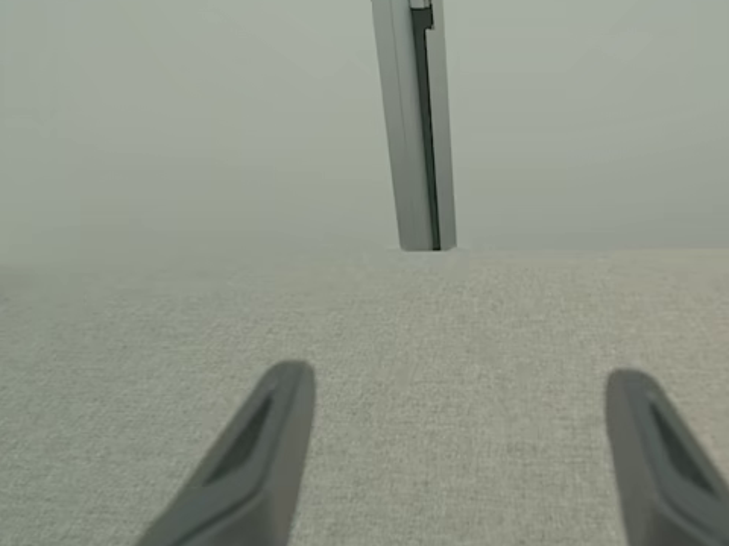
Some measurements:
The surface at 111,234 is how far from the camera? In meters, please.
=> Depth: 0.924 m.
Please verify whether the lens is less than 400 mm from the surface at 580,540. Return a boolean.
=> True
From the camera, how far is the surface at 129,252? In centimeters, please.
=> It's 92.9 cm away.
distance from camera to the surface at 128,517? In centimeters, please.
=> Its depth is about 28.6 cm.
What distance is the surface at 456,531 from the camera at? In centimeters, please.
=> It's 25.3 cm away.
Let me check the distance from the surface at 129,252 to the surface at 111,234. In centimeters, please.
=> Roughly 2.8 cm.
